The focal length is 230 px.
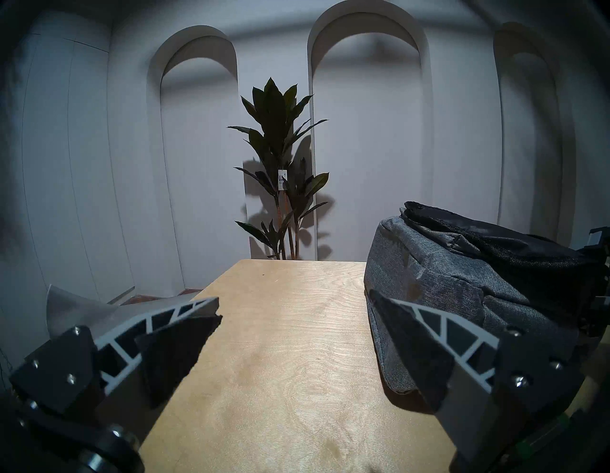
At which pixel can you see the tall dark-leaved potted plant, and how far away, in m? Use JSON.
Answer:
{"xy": [278, 154], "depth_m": 1.411}

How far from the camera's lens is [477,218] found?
146.8cm

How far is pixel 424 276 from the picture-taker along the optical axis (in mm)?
205

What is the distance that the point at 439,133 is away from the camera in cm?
138.5

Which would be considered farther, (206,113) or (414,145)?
(206,113)

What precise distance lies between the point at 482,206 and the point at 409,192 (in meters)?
0.509

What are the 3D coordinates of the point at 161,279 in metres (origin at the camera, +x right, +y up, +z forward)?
(-1.264, -0.404, 1.998)

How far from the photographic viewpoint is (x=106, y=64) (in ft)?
4.923

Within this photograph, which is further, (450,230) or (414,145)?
(414,145)

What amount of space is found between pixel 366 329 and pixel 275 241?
1187mm

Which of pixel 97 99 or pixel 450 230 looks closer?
pixel 450 230

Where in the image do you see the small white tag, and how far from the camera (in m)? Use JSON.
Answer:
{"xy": [282, 178], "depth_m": 1.433}

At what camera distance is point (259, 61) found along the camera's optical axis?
1428mm

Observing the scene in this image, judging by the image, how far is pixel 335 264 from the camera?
633mm

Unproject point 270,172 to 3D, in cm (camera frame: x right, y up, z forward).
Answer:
(-18.6, 38.2, 138.9)

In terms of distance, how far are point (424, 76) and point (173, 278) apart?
2581mm

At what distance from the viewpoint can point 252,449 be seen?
0.186 meters

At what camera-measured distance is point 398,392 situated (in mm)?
221

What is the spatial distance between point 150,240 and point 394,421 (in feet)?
7.212
